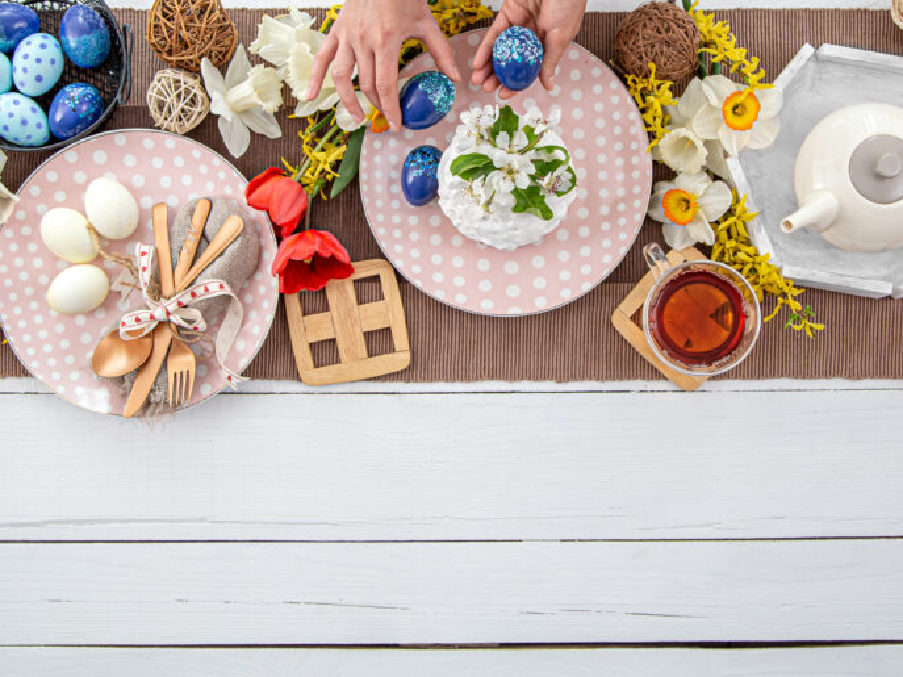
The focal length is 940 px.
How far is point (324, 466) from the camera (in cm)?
91.1
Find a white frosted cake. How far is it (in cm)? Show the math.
Location: (506, 176)
Endpoints: (497, 247), (514, 111)
Apparent size = √((514 - 497)² + (247 - 111)²) = 137 px
Actual size ≈ 11.7 cm
Depth = focal length · actual size / apparent size = 940 · 11.7 / 137 = 80.3 cm
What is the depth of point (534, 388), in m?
0.914
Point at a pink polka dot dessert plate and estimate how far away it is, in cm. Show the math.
Location: (561, 246)
Endpoints: (387, 254), (644, 138)
Apparent size = √((644 - 387)² + (254 - 138)²) = 282 px
Actual size ≈ 26.5 cm
Depth = focal length · actual size / apparent size = 940 · 26.5 / 282 = 88.3 cm
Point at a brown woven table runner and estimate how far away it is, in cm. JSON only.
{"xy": [584, 318], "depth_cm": 90.9}
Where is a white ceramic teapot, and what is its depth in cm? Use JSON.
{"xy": [873, 174], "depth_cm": 82.2}
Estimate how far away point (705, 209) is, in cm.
87.2
